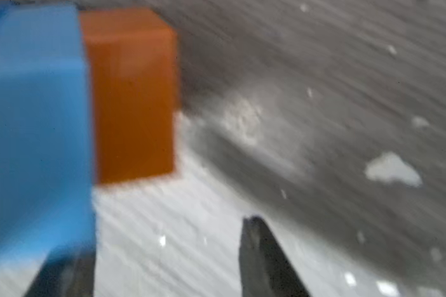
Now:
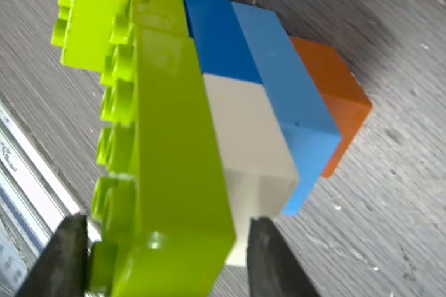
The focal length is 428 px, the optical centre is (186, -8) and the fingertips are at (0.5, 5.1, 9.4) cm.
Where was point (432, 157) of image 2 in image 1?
[236, 130]
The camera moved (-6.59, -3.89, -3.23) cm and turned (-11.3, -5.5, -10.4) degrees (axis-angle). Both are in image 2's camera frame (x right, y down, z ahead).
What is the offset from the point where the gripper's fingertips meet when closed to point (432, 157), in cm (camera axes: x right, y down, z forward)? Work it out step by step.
Match in image 1: (236, 130)
Lens distortion: small
Without the rotation = (236, 130) rotated by (11.3, 5.5, 10.4) degrees = (257, 53)
Parallax in x = 257 - 432 = -175 px
Pixels from centre = 257 - 186 = 71 px
Depth = (focal length * move right - pixels from centre * move ahead) / parallax = (428 * (-6.59) - 71 * (-3.23)) / (-175) = (-2820.52 - (-229.33)) / (-175) = -2591.19 / (-175) = 14.8 cm
Right of the camera: about 8.6 cm
Down from the camera: about 5.3 cm
Offset = (right, down, depth) - fingertips = (8.6, 5.3, 14.8) - (0.5, 5.1, 9.4) = (8.1, 0.2, 5.4) cm
Between the fingers? no
